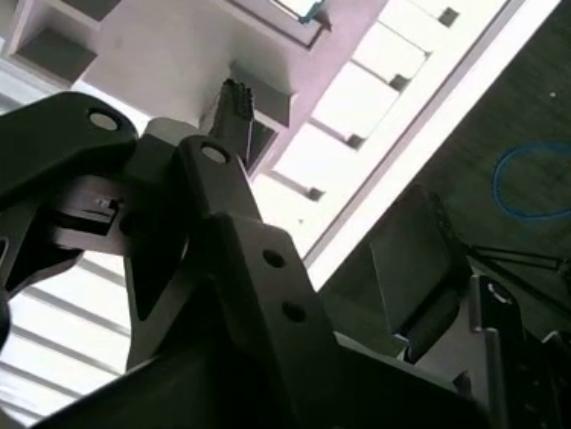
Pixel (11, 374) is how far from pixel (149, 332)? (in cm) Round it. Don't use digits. thirty-nine centimetres
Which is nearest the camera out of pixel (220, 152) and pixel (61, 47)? pixel (220, 152)
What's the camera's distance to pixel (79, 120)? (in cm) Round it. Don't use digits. ten centimetres
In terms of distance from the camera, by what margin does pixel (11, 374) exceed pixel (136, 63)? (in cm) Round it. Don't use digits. fourteen centimetres
